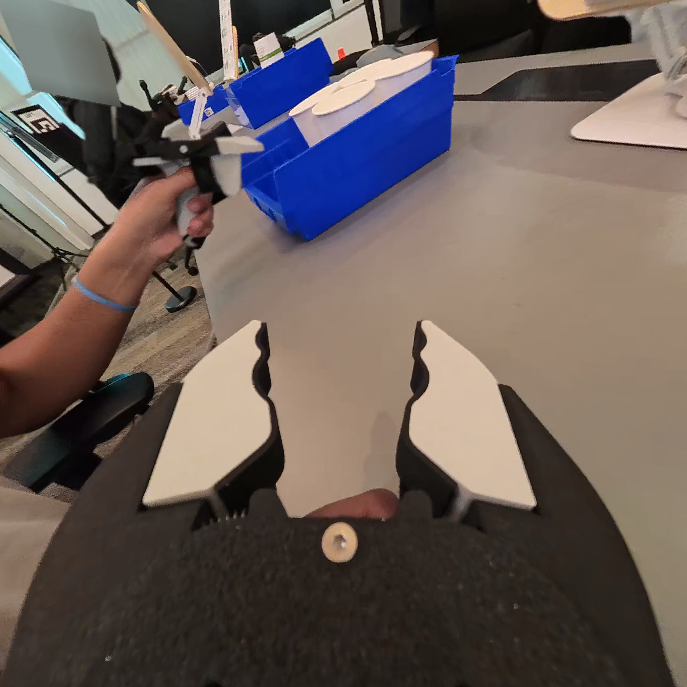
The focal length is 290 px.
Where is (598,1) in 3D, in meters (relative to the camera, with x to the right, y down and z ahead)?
(0.219, -0.293, 0.248)

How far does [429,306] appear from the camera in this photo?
0.260 metres

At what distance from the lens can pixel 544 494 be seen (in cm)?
6.0

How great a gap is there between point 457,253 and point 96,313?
43.3 cm

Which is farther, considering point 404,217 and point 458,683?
point 404,217

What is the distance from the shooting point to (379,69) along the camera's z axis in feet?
1.343

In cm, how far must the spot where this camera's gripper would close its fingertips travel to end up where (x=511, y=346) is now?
14.1

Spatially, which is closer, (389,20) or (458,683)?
(458,683)

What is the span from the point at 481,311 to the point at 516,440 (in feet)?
0.616

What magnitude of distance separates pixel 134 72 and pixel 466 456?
5.391 meters

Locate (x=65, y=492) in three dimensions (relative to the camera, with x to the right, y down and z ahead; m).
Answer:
(-1.251, 0.670, 1.296)

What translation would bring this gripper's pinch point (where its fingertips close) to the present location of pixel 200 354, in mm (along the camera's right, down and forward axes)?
(-797, 70, 1462)

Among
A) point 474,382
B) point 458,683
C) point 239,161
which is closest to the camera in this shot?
point 458,683

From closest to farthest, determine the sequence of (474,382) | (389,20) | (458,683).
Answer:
(458,683)
(474,382)
(389,20)

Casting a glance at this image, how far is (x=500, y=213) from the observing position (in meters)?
0.306

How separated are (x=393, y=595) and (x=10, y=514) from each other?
39.3 cm

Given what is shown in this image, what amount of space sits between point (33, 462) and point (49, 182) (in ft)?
17.086

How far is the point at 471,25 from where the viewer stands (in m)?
1.430

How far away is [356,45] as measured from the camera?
3.979 m

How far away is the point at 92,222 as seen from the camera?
13.454 feet

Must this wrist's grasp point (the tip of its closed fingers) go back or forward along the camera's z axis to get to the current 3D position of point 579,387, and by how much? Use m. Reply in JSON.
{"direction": "forward", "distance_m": 0.035}

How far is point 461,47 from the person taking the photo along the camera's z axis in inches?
59.02

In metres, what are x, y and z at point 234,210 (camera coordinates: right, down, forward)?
(-0.228, -0.278, 0.604)

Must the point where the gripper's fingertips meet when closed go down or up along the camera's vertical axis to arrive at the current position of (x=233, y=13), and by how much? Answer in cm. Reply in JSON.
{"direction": "up", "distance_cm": 318.2}

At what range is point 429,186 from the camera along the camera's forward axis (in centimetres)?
39.3

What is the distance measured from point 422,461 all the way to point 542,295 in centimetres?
22.1

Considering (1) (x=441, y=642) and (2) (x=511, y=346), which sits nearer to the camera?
(1) (x=441, y=642)
